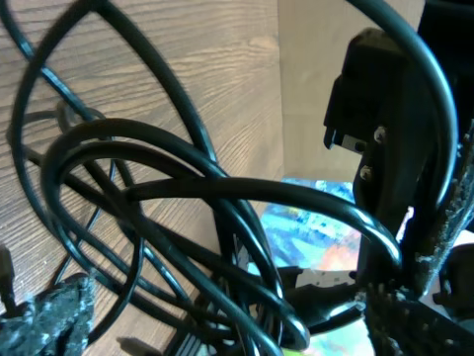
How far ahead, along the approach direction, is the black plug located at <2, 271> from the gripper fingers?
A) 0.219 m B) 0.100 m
B
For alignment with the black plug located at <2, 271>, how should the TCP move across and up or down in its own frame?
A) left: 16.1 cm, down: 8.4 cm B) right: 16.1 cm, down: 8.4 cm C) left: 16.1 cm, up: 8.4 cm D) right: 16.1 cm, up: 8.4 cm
A
